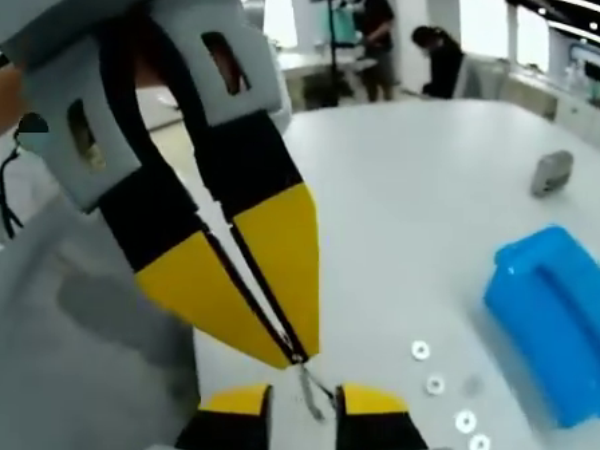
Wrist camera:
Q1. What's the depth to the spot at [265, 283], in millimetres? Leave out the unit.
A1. 74

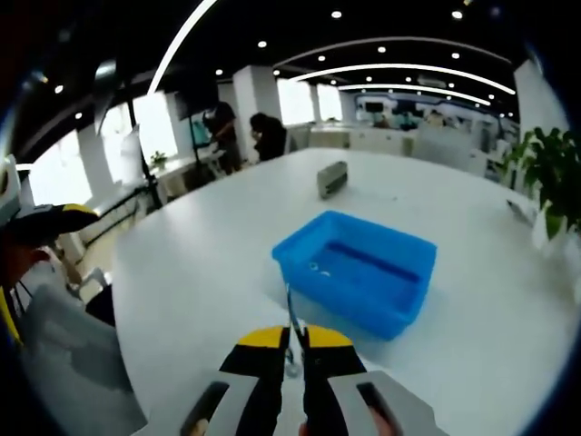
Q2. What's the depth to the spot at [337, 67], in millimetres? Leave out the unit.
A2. 3577

